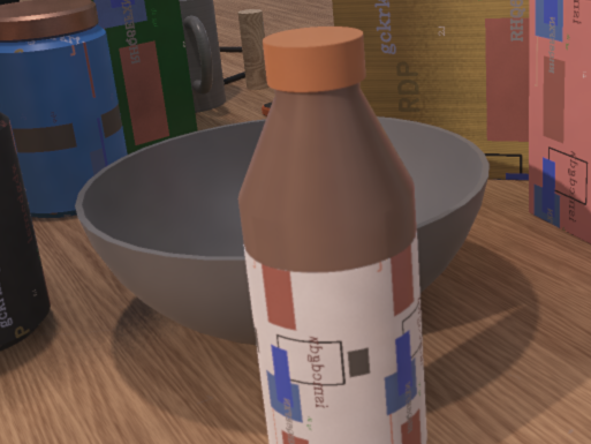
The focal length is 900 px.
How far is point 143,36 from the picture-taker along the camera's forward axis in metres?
0.667

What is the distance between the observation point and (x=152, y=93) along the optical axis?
26.90 inches

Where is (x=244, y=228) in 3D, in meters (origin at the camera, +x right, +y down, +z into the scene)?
(-0.016, 0.002, 0.281)

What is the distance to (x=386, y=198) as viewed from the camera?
0.266 meters

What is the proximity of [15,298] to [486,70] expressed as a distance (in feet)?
1.023

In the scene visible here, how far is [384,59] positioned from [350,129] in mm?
331

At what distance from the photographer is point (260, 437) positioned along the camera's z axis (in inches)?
13.98

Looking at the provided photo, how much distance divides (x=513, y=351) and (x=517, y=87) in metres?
0.224

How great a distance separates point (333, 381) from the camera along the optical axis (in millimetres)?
281

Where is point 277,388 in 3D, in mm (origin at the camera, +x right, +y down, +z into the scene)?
(-6, 54, 293)

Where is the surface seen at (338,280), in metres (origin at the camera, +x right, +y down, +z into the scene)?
(0.013, 0.018, 0.267)

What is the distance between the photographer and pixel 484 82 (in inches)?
22.27

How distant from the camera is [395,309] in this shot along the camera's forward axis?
279mm

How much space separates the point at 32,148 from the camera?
576 millimetres

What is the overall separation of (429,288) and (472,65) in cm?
17.8

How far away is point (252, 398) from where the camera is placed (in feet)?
1.250
